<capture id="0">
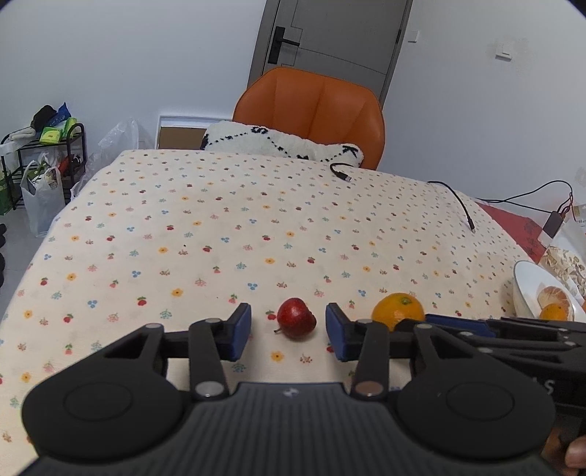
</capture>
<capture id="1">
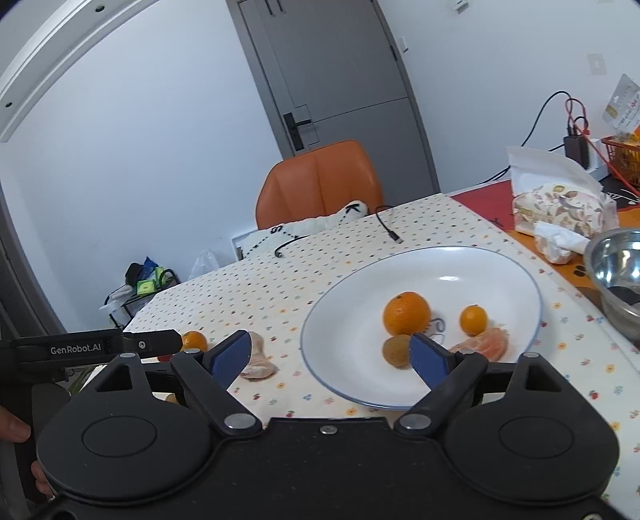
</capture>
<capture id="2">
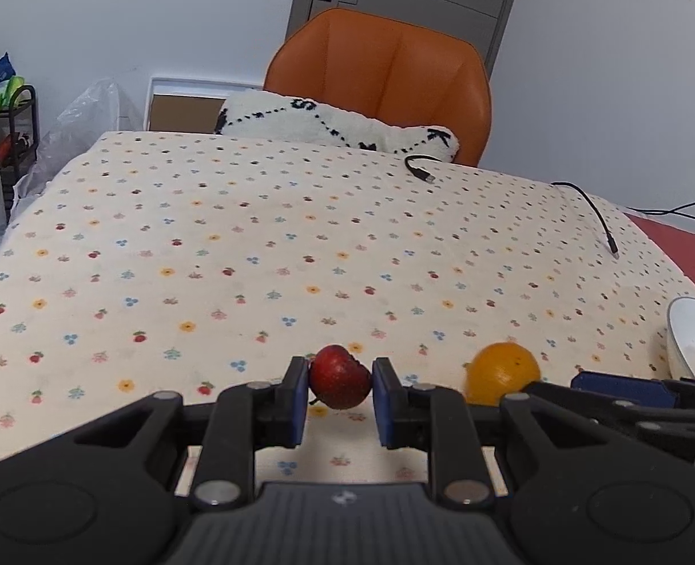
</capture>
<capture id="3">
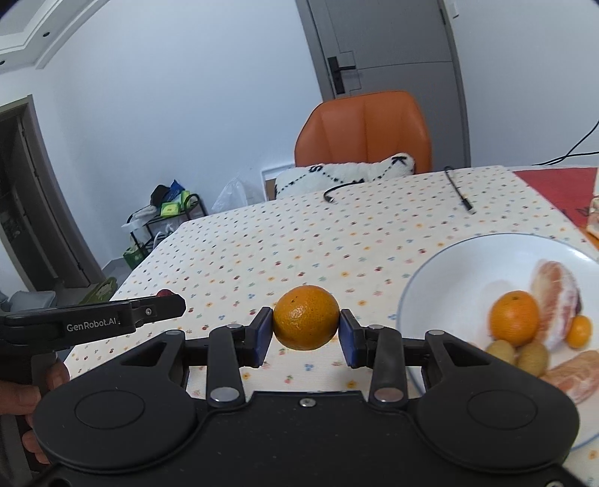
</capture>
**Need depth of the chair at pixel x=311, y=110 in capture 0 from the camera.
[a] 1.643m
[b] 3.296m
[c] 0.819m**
c

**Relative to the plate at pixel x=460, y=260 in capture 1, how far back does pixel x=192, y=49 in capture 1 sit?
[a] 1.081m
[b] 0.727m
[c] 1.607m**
a

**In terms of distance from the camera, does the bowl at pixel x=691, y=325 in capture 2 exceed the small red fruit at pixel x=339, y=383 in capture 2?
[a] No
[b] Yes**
b

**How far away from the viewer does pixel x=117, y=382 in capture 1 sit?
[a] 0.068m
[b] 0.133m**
a

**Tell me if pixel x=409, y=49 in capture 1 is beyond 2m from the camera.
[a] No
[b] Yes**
a

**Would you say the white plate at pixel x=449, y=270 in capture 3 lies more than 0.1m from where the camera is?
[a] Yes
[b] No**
a

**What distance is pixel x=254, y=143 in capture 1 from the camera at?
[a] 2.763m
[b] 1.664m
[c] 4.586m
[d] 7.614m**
b

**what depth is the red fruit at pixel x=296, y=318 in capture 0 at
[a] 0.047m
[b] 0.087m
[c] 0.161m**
c

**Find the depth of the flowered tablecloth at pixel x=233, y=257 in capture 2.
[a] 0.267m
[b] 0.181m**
a

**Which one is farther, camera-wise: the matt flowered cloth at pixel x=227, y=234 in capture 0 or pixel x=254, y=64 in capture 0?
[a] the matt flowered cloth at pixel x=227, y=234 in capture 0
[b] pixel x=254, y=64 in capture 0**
b

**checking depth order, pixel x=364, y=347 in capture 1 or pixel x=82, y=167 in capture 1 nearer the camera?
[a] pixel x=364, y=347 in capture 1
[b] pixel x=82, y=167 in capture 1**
a

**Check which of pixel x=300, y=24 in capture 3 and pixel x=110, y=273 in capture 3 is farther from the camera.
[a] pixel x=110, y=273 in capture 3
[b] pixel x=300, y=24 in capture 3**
a

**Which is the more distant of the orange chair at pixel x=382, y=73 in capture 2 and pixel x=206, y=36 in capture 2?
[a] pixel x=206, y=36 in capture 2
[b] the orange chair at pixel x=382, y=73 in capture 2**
a

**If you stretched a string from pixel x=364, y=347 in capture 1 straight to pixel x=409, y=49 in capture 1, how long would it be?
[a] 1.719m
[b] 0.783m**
a

